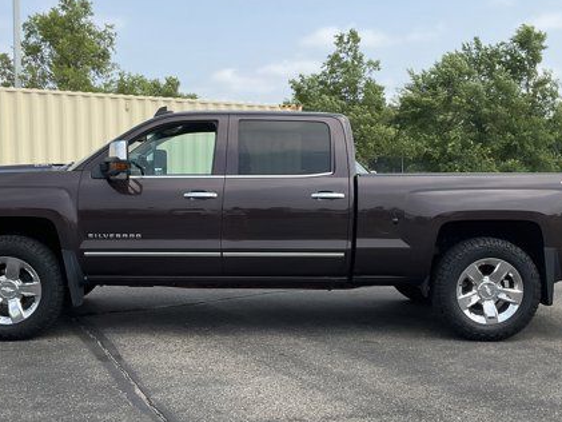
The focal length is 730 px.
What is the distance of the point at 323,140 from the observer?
622 cm

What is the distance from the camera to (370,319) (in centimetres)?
692

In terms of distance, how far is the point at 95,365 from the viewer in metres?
5.14

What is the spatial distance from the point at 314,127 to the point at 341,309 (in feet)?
6.94

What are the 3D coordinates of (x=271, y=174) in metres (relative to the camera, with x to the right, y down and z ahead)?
(-0.08, -0.30, 6.10)

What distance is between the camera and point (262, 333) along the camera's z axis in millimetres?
6248

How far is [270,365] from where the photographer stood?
204 inches

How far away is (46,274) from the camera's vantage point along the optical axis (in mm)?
5808

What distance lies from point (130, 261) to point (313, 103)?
3115 centimetres

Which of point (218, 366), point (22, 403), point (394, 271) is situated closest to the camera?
point (22, 403)

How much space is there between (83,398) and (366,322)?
3.14 meters

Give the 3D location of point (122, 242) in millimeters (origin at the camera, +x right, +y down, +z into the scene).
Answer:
(-1291, 255, 5913)

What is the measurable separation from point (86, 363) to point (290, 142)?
96.5 inches

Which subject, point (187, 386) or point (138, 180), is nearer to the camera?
point (187, 386)

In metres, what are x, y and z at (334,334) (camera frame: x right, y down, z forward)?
(0.46, 1.06, 6.24)

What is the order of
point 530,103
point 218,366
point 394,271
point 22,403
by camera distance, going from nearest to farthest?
point 22,403 < point 218,366 < point 394,271 < point 530,103

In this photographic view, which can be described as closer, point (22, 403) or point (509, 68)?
point (22, 403)

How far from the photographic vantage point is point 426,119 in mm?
35836

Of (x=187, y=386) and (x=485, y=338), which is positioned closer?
(x=187, y=386)

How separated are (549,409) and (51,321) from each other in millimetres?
3784

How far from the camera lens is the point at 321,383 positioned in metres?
4.74

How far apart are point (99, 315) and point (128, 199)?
1.60m

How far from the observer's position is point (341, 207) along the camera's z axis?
5.98 meters
